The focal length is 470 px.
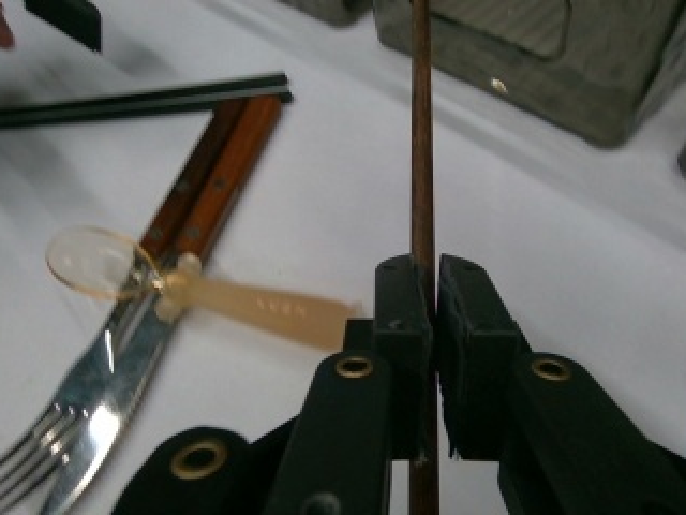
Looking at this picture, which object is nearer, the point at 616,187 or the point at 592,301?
the point at 592,301

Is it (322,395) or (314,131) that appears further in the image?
(314,131)

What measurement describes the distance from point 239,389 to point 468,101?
167mm

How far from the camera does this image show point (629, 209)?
17.5 cm

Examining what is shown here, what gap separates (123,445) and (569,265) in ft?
0.571

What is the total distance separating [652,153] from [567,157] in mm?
35

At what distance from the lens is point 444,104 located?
0.227 meters

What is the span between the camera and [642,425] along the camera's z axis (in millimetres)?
136

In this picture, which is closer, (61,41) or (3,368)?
(3,368)

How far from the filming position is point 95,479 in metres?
0.166

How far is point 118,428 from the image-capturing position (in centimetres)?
16.7

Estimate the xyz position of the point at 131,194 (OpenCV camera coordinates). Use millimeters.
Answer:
(-104, -31, 240)

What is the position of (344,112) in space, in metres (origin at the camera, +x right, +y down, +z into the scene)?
(0.001, -0.074, 0.239)

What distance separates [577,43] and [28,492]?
0.249 meters

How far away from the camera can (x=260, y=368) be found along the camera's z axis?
0.174m

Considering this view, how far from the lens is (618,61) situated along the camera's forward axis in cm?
16.2

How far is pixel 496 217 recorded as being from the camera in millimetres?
186

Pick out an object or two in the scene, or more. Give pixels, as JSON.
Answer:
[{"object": "chopstick", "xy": [421, 162]}]
